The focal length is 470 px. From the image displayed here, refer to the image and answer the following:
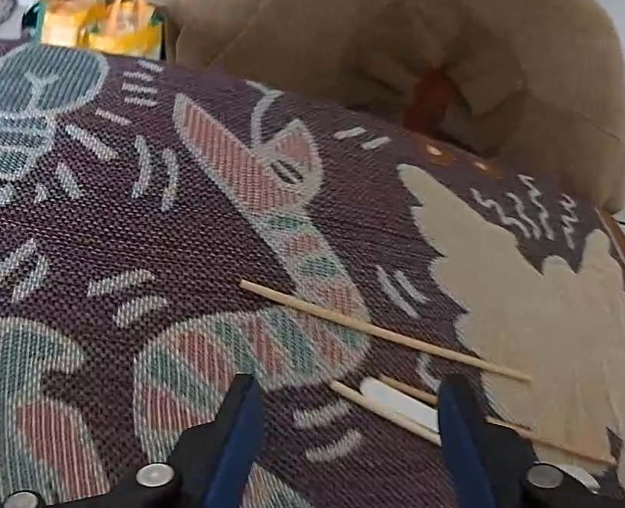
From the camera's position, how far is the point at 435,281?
28.1 cm

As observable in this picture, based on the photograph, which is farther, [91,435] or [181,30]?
[181,30]

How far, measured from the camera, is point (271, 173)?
0.890 feet

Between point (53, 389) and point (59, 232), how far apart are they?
75mm

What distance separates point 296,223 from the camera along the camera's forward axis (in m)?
0.261

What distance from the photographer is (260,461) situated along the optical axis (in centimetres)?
18.6

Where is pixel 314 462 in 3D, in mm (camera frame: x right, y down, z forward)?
(0, 92, 193)

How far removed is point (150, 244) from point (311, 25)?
1.003ft

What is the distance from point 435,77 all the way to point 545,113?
0.136 meters

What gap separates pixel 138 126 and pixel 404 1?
322 mm

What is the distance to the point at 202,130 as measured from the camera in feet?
0.885

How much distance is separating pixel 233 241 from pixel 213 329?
51 mm

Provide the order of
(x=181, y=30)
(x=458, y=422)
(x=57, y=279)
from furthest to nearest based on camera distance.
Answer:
(x=181, y=30), (x=57, y=279), (x=458, y=422)

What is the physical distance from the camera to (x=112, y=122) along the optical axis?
243mm

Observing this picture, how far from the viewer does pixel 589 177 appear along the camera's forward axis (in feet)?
1.568

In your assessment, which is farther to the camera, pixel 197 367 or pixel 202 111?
pixel 202 111

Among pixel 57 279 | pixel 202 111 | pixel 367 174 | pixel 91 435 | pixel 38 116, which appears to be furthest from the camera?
pixel 367 174

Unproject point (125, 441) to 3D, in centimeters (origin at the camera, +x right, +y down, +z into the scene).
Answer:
(-7.6, 7.4, 16.8)

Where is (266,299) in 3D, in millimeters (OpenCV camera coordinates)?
(-23, 22, 229)

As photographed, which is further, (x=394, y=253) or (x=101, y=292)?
(x=394, y=253)

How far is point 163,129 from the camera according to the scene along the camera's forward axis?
0.847 feet

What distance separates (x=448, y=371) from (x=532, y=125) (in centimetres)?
36.4

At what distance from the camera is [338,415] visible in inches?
8.32
